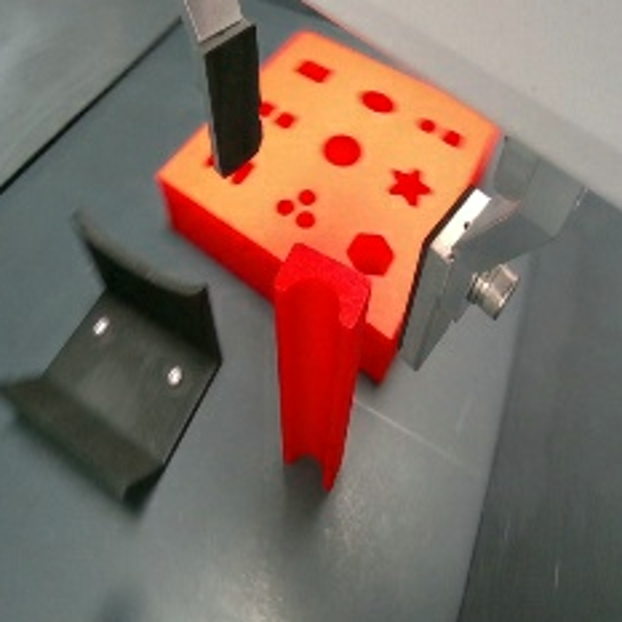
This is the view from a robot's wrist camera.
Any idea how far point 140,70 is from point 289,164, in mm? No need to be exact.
283 millimetres
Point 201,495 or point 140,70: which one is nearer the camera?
point 201,495
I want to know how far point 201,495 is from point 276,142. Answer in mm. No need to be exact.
237 millimetres
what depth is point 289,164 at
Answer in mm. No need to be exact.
369 millimetres
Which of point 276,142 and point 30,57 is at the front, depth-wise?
point 276,142
